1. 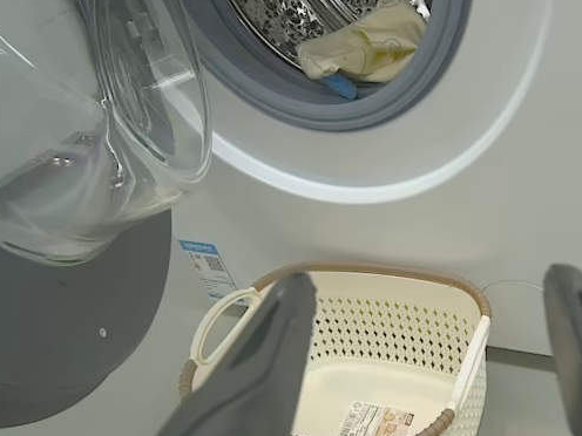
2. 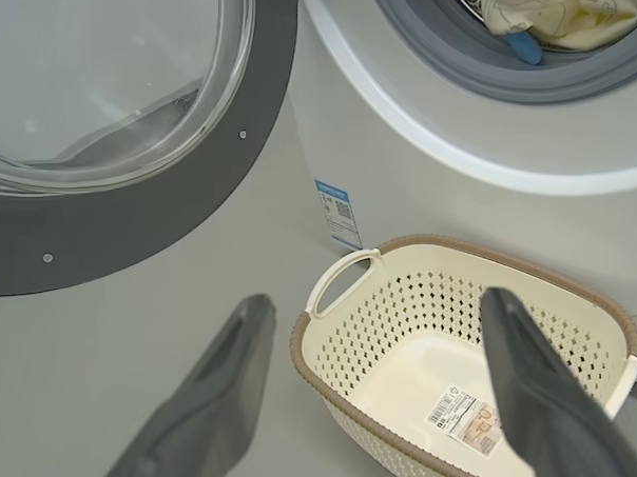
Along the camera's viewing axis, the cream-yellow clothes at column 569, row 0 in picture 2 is 0.398 metres out.
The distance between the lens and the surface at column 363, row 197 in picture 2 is 0.631 metres.
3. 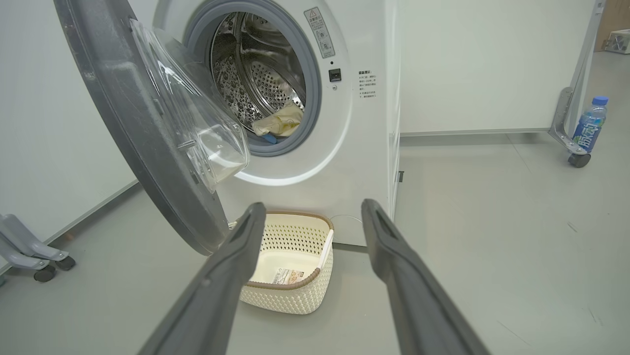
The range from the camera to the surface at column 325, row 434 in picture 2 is 0.541 metres.
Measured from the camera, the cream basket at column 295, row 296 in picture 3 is 0.453 metres away.
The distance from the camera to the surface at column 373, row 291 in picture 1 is 0.630 metres.
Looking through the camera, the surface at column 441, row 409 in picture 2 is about 0.524 metres away.
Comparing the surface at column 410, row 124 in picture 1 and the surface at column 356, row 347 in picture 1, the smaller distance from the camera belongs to the surface at column 410, row 124 in picture 1.
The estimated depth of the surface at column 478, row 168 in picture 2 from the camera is 0.473 metres.
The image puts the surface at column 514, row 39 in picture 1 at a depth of 0.412 metres.
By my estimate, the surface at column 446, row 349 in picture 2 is 0.582 metres from the camera.
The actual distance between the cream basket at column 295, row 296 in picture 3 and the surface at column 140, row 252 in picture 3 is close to 0.686 metres.
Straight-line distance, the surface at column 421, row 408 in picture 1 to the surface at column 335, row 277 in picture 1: 0.170 metres.
